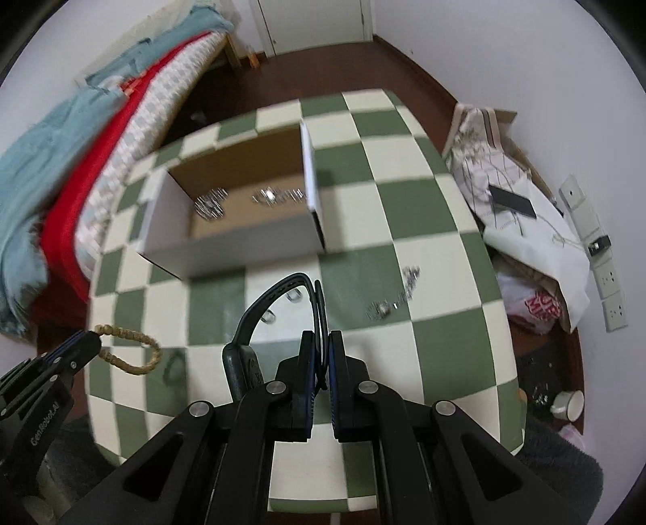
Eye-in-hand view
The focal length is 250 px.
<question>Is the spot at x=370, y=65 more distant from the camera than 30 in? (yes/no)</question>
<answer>yes</answer>
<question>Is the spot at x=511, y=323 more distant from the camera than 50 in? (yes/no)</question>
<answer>no</answer>
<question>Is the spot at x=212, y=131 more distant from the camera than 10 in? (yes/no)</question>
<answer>yes</answer>
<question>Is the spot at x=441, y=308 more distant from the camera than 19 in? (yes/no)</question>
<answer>no</answer>
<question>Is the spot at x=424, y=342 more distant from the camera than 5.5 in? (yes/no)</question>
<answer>yes</answer>
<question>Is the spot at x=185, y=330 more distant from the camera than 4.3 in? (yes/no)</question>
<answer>yes</answer>
